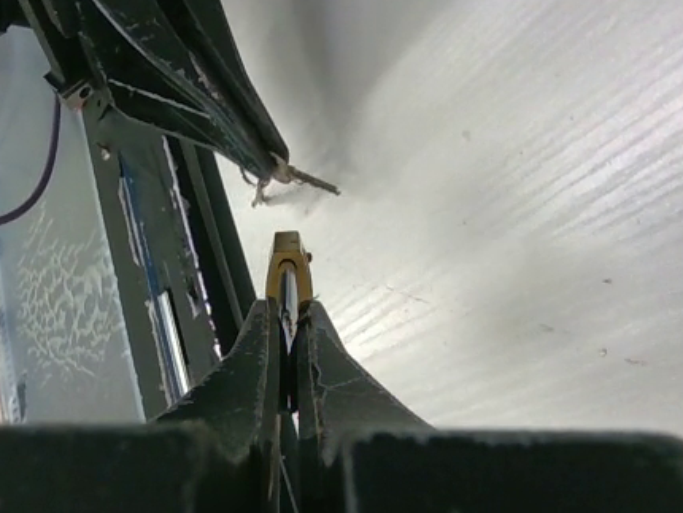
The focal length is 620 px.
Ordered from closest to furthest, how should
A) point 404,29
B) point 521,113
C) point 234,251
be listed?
point 521,113, point 404,29, point 234,251

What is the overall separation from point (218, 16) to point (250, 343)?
6.47 inches

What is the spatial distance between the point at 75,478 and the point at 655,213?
0.17m

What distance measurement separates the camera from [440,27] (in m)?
0.23

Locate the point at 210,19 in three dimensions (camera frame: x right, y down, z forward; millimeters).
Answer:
(-50, -90, 230)

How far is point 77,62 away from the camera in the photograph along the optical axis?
0.25m

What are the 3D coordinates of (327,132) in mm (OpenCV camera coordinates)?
(-6, -55, 276)

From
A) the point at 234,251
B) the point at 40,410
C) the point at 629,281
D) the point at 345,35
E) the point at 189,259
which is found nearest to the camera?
the point at 629,281

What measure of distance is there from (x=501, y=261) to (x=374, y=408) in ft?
0.46

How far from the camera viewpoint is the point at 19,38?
0.66 meters

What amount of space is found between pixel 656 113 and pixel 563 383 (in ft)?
0.27

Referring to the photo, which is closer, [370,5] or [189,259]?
[370,5]

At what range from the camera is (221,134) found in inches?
10.10

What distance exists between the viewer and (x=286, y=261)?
0.17 m

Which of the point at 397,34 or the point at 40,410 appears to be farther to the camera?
the point at 40,410

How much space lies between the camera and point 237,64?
0.24 metres

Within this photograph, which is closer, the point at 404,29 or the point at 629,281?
the point at 629,281

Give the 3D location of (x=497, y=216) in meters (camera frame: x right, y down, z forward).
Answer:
(0.052, -0.013, 0.212)

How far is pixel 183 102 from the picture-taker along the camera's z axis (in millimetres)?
250

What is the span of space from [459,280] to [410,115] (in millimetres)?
66

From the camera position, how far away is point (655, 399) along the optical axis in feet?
0.58

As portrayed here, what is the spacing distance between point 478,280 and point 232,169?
0.17 meters

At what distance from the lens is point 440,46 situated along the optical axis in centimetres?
22.8
